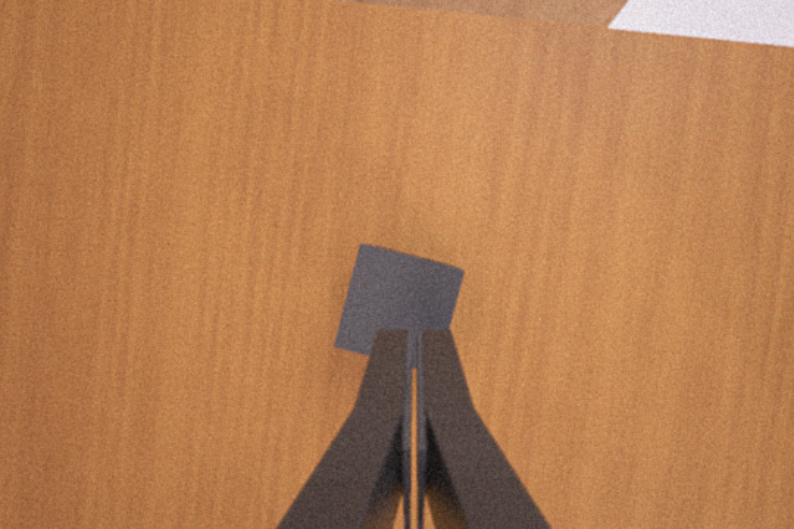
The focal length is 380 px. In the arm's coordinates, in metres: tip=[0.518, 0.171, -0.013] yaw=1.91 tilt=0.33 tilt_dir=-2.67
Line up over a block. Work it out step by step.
Block: pixel (396, 297)
Where the gripper would land: (422, 313)
Gap right in the picture ≈ -0.013 m
Gap up in the picture ≈ 0.008 m
Picture right, in the arm's axes = (cos(yaw), sin(yaw)) = (cos(1.91), sin(1.91)) = (-0.333, 0.943)
Picture up, in the arm's axes = (-sin(yaw), cos(yaw)) = (-0.943, -0.333)
Move = gap right · picture right + gap up · picture up = -0.013 · (-0.333, 0.943) + 0.008 · (-0.943, -0.333) = (-0.003, -0.015) m
New position = tip + move = (0.518, 0.171) + (-0.003, -0.015) = (0.515, 0.156) m
Length of the move = √((-0.003)² + (-0.015)²) = 0.015 m
Already lined up (within 0.02 m)? 0.015 < 0.02, so yes
